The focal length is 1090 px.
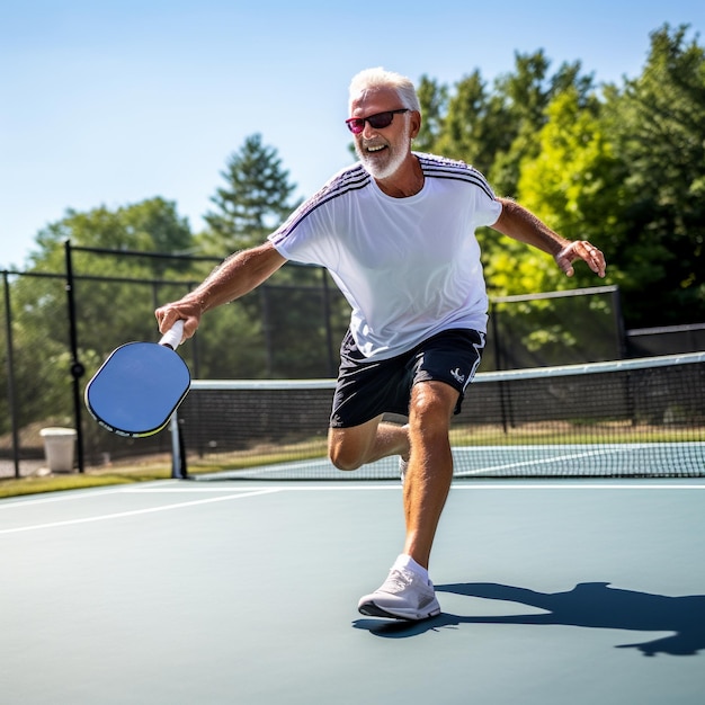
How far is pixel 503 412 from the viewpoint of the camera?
15250 mm

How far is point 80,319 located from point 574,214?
40.8ft

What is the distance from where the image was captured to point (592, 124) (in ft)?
94.6

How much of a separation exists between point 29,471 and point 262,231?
5531 cm

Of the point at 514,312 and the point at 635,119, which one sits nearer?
the point at 514,312

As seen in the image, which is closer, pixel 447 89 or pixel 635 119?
pixel 635 119

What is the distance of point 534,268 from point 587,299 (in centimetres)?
839

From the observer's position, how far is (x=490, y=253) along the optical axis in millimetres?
34344

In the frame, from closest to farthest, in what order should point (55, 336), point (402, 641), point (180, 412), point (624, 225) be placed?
point (402, 641) < point (180, 412) < point (55, 336) < point (624, 225)

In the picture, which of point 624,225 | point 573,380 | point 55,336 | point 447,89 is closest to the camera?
point 573,380

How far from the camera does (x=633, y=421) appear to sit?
1500 cm

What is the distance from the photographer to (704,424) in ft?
48.4

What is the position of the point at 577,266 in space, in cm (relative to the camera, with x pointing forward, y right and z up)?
(2442, 504, 193)

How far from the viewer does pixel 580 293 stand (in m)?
15.9

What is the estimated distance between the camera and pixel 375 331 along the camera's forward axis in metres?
4.59

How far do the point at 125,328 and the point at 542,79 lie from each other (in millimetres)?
26910

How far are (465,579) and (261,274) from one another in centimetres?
154

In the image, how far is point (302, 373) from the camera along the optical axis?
25875mm

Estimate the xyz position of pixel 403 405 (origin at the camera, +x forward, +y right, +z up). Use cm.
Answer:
(473, 22, -23)

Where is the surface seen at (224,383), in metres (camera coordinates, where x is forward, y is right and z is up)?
(10.77, -1.26, -0.31)

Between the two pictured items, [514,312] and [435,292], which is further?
[514,312]

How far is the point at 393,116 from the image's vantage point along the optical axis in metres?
4.17

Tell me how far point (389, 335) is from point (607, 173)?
23141mm
